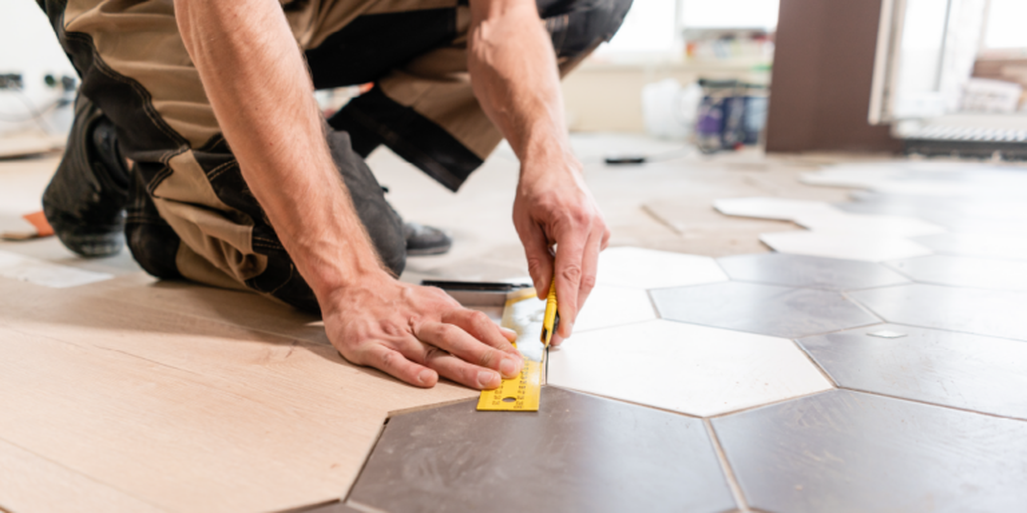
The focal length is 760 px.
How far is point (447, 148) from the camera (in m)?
0.793
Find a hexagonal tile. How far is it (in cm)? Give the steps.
Position in the image: (683, 366)
Opposite edges: (550, 361), (831, 385)
Size in pixels = sqrt((831 - 550)^2 + (385 - 361)^2) = 282 px
Real size: about 18.3 cm
Depth = focal length * real size / size in pixels = 760 * 18.3 / 282 = 49.3 cm
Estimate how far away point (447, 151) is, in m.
0.794
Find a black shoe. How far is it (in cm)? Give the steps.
Position in the image: (88, 187)
Opposite edges: (87, 255), (91, 102)
Size in pixels = sqrt((91 - 87)^2 + (255 - 102)^2) = 153 px
Real size: about 15.3 cm
Depth = focal length * real size / size in pixels = 760 * 15.3 / 153 = 76.0 cm
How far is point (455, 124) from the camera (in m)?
0.792
